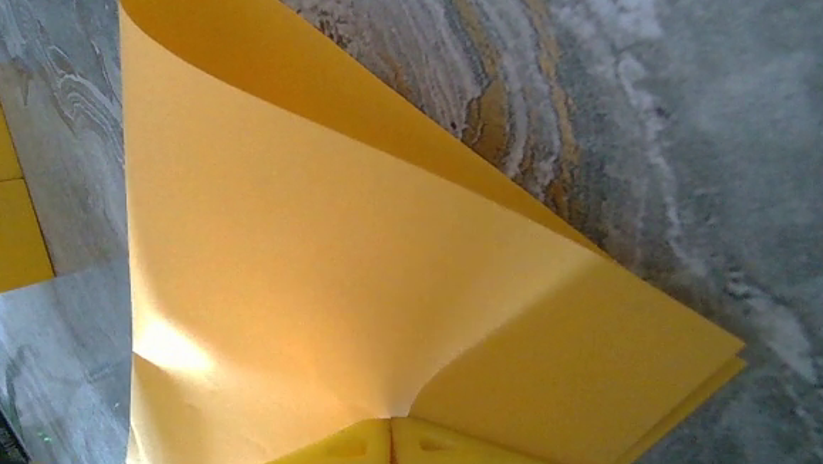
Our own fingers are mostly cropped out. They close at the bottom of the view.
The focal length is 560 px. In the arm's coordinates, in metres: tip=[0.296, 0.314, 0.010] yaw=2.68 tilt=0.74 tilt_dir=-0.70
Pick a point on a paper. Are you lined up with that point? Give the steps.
Paper: at (307, 292)
Going straight down, the gripper lands at: (401, 443)
Gap right in the image ≈ -0.014 m
Gap up in the image ≈ 0.026 m
Image right, in the arm's axes = (cos(yaw), sin(yaw)) = (cos(2.68), sin(2.68)) = (-0.895, 0.445)
Image up, in the arm's axes = (-sin(yaw), cos(yaw)) = (-0.445, -0.895)
Move = gap right × image right + gap up × image up = -0.014 × (-0.895, 0.445) + 0.026 × (-0.445, -0.895) = (0.001, -0.029) m
Goal = tip + move = (0.296, 0.314) + (0.001, -0.029) = (0.297, 0.285) m
Length of the move = √(0.001² + (-0.029)²) = 0.029 m
Lined up (within 0.02 m)? 0.029 ≥ 0.02, so no
